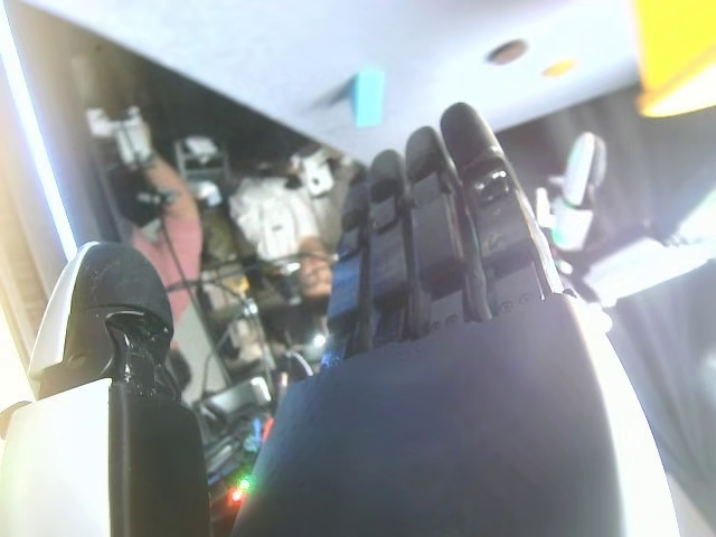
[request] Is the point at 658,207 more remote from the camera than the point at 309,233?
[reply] No.
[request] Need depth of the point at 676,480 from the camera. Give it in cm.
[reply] Depth: 82.7 cm.
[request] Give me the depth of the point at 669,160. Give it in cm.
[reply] Depth: 79.3 cm.
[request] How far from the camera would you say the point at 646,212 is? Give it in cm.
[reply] About 82.3 cm from the camera.
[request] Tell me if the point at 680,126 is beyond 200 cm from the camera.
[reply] No.
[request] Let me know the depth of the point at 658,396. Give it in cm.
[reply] Around 83.2 cm.
